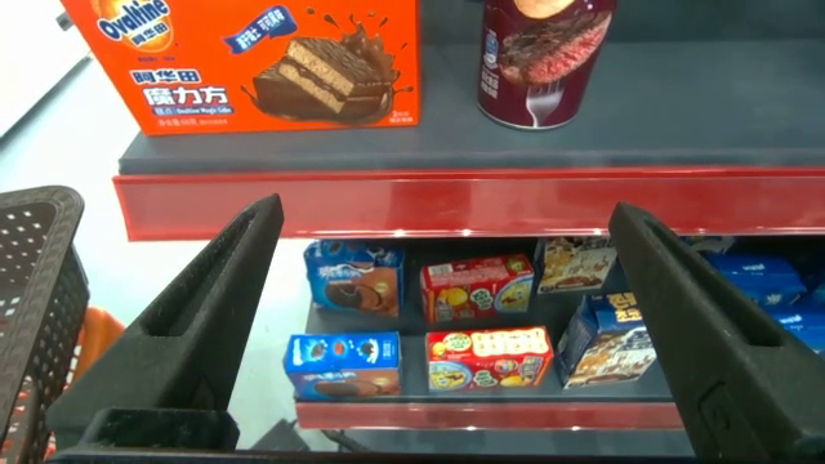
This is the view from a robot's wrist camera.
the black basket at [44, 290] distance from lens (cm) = 26
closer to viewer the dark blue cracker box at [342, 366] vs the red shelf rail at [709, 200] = red shelf rail
